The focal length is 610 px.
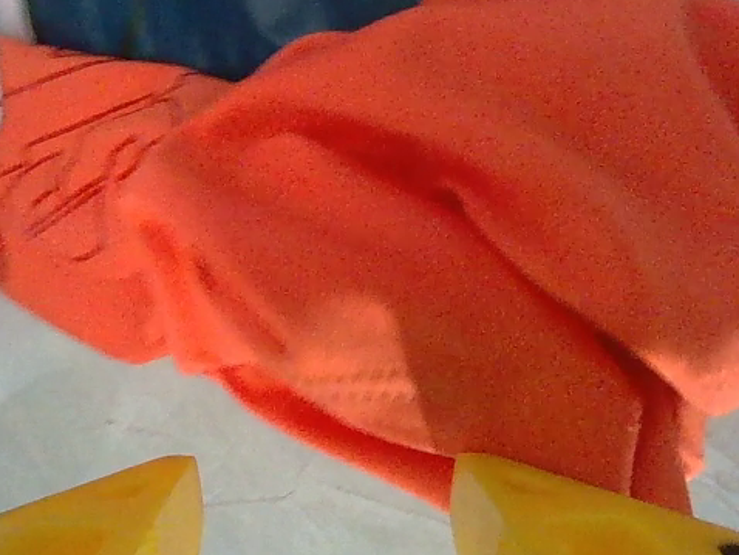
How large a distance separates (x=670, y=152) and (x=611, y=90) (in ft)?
0.04

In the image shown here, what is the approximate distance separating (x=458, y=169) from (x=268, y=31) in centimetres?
6.4

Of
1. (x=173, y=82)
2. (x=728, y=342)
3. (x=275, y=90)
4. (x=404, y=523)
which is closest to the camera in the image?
(x=728, y=342)

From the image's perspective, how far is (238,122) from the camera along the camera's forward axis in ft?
0.34

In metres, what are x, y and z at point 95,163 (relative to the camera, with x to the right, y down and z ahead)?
(-0.070, -0.029, 0.149)

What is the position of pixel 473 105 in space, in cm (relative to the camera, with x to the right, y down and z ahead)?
(1.5, -2.5, 8.9)

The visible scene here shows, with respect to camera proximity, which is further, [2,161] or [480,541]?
[2,161]

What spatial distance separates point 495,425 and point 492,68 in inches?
2.06

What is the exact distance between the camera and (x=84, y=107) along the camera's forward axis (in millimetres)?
148

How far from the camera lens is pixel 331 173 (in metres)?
0.10

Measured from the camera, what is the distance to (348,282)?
93mm

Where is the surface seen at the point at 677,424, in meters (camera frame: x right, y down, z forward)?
(0.043, 0.021, 0.090)

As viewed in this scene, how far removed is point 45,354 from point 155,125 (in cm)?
13.0

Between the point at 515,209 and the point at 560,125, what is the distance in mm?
13

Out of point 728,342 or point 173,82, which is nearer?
point 728,342

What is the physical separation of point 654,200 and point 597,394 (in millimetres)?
27

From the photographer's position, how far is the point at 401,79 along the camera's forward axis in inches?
3.66

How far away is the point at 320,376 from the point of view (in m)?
0.10

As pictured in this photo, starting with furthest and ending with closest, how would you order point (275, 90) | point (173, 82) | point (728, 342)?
point (173, 82) → point (275, 90) → point (728, 342)

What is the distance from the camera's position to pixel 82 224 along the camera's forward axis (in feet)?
0.52

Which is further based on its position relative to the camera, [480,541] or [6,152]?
[6,152]

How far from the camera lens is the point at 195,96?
5.40 inches

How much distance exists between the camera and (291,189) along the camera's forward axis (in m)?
0.10
